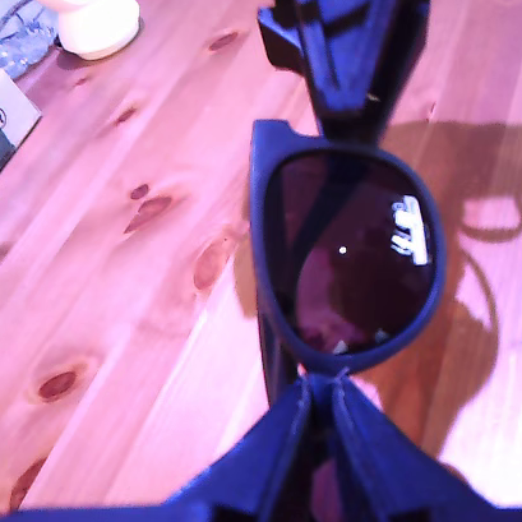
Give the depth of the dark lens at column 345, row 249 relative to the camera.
Roughly 13.8cm.
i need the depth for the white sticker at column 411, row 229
Roughly 14.2cm.
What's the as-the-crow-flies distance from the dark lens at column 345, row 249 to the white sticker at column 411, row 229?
Roughly 1.8cm.
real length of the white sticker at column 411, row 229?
Roughly 1.5cm.
